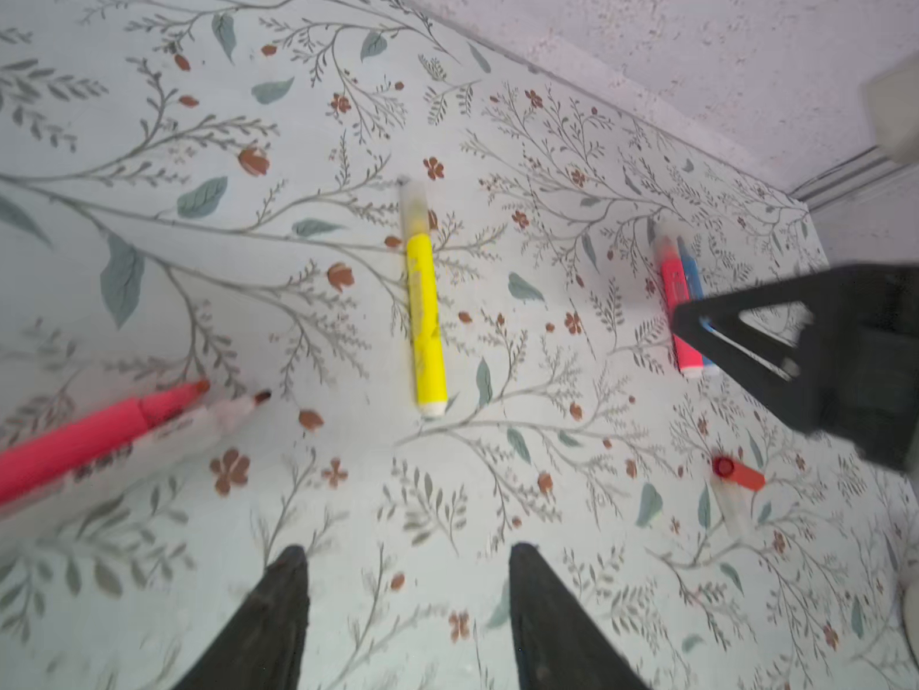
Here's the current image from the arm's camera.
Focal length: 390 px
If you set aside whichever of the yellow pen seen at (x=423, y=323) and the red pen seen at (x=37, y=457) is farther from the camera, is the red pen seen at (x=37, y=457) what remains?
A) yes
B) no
A
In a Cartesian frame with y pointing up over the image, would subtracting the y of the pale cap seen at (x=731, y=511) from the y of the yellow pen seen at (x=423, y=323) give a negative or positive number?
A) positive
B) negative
A
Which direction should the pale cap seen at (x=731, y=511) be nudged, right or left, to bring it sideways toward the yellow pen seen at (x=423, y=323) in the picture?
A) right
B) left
B
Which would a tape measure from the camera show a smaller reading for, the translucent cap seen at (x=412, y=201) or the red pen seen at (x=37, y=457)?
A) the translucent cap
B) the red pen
B
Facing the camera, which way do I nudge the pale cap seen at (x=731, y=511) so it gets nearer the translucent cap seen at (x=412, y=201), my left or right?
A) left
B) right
B
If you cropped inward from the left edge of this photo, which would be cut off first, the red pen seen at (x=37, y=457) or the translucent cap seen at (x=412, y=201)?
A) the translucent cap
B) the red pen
B
